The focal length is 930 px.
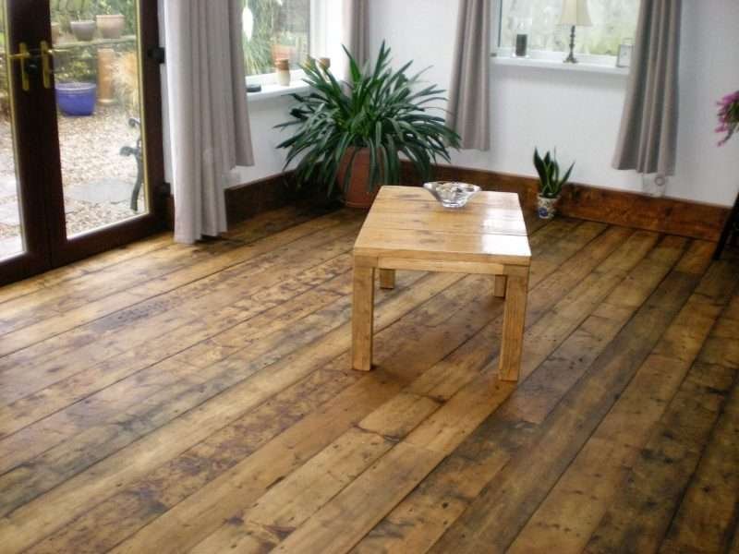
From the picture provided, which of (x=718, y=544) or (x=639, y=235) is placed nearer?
(x=718, y=544)

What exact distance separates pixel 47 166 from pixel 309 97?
177 centimetres

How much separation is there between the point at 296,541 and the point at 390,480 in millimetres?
391

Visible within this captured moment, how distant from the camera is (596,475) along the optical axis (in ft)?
8.95

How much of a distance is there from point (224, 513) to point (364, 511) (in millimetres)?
373

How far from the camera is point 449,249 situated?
3.25 meters

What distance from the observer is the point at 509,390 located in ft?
10.7

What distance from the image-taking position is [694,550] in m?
2.39

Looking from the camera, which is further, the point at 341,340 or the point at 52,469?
the point at 341,340

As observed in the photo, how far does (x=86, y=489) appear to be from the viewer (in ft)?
8.43

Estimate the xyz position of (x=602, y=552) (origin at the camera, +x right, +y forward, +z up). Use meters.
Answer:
(0.59, 2.37, -0.70)

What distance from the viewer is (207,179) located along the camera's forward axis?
464 cm

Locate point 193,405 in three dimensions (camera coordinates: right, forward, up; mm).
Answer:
(-576, 3061, -422)

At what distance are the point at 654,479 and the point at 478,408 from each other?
629mm

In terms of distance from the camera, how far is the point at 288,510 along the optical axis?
250 centimetres

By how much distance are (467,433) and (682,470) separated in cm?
65

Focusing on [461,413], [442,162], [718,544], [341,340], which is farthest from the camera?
[442,162]

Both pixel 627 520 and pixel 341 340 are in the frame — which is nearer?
pixel 627 520

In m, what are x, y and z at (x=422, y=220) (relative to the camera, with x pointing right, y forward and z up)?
(0.20, 3.60, 0.22)

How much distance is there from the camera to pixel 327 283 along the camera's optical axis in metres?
4.23

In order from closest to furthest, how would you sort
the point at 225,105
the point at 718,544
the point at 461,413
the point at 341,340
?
the point at 718,544 < the point at 461,413 < the point at 341,340 < the point at 225,105

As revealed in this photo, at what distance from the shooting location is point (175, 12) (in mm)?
4281

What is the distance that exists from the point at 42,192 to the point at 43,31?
687 millimetres
